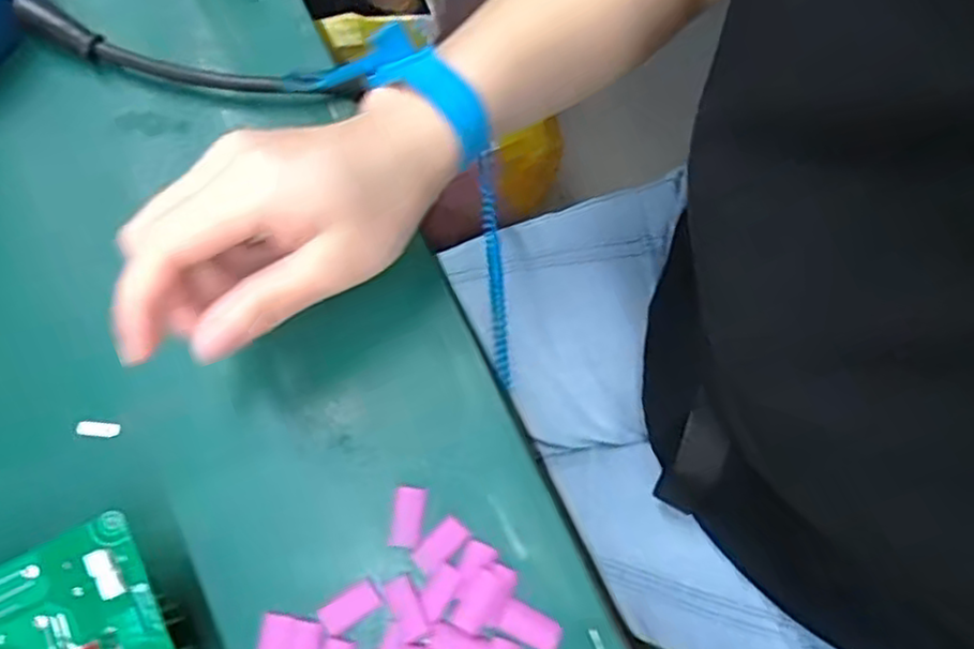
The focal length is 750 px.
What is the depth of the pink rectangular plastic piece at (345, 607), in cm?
31.5
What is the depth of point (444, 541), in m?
0.317
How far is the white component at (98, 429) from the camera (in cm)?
33.6
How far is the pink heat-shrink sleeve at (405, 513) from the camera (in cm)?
32.4
